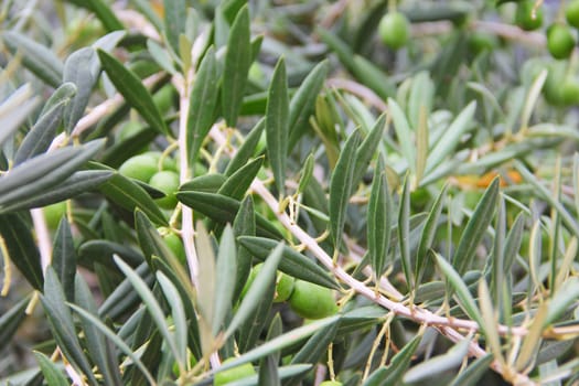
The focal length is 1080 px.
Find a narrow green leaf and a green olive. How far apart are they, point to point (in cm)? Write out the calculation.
Narrow green leaf: at (278, 125), depth ≈ 43.8 cm
Green olive: at (312, 300), depth ≈ 41.5 cm
Gap across the image ≈ 7.0 cm
Depth gap = 43.8 - 41.5 = 2.3 cm
Distance = √(gap across the image² + depth gap²) = √(7.0² + 2.3²) = 7.4 cm
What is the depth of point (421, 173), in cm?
47.4
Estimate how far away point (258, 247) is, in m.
0.39
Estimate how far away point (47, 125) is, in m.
0.39
